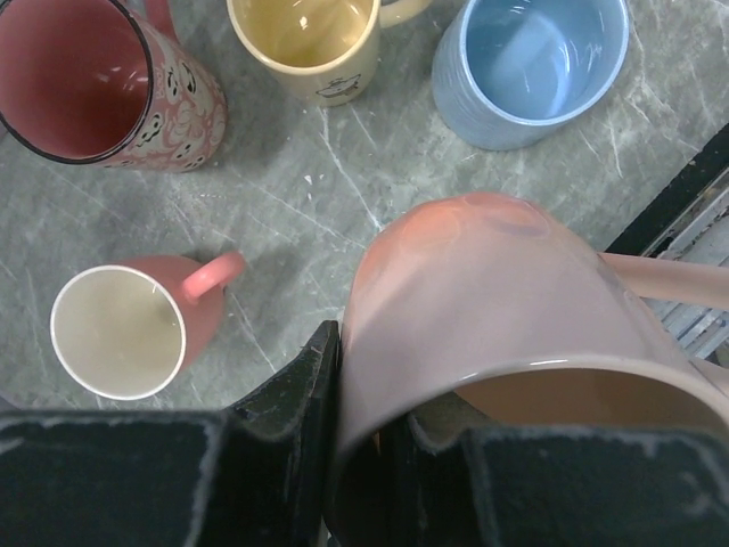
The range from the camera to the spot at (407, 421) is 73 mm.
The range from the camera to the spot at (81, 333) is 275 mm.
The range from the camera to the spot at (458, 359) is 78 mm.
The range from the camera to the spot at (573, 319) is 80 mm.
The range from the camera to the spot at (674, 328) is 346 mm.
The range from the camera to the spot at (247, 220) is 347 mm.
